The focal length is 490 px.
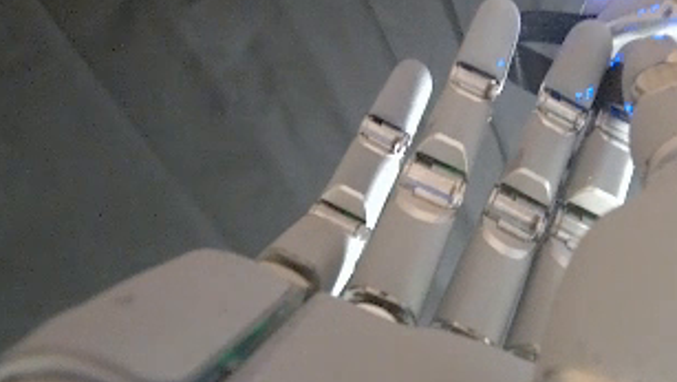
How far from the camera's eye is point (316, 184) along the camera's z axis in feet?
2.138

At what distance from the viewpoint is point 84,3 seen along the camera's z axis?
0.579m

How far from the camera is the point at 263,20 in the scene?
23.07 inches

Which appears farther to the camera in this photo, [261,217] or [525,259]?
[261,217]

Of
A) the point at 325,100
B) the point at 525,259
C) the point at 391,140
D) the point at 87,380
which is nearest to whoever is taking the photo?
the point at 87,380

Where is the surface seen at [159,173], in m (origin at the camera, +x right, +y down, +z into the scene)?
(-0.185, -0.016, 0.639)

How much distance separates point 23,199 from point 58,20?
180mm

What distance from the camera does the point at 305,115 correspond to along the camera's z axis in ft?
2.037

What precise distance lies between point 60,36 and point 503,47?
1.814ft

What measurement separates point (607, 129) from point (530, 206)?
0.099 feet

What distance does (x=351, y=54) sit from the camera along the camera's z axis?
0.599m

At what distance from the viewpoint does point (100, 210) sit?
25.59 inches

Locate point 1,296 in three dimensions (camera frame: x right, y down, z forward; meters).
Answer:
(-0.353, 0.113, 0.680)

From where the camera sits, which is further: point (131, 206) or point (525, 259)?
point (131, 206)

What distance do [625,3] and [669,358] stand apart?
133 millimetres

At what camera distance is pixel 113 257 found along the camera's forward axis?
671 millimetres

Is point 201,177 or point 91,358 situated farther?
point 201,177

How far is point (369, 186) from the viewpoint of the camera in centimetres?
12.2

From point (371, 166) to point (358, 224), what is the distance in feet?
0.053

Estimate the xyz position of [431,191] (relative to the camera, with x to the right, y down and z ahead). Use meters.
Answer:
(0.023, 0.000, 0.118)

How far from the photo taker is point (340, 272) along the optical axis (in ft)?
0.350

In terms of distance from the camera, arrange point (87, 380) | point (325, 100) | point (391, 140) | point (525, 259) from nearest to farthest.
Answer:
point (87, 380), point (525, 259), point (391, 140), point (325, 100)

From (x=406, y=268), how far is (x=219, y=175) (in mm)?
554
